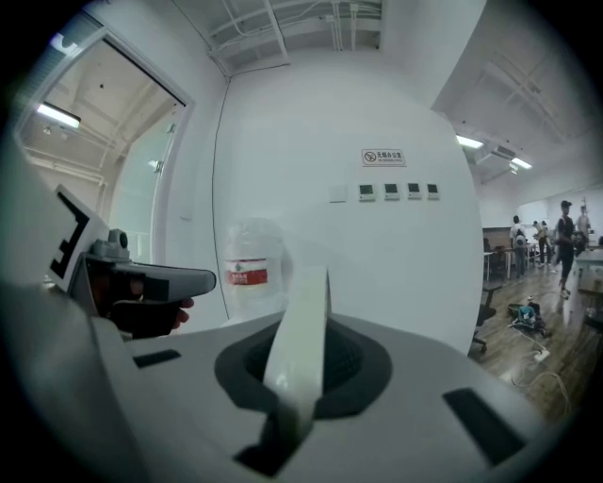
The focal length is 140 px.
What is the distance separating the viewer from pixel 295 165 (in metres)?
0.761

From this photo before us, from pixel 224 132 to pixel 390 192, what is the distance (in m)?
1.280

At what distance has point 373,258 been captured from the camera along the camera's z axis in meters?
0.657

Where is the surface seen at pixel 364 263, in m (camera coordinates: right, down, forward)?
(0.297, 0.111, 0.665)

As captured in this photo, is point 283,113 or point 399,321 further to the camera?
point 283,113

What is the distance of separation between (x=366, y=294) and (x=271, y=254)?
1.642ft

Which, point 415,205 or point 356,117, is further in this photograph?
point 356,117

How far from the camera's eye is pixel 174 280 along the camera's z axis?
0.098m

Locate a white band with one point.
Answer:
(300, 339)

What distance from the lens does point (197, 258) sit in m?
0.852

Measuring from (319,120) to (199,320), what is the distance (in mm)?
1621

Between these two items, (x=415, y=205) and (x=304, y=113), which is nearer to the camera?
(x=415, y=205)

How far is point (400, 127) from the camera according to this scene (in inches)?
25.73

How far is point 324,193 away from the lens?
2.367 ft

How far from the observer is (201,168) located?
90.5 cm

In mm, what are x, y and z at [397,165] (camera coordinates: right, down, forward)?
(517, -419, 653)

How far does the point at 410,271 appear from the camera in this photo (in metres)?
0.615

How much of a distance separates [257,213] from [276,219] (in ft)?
0.407
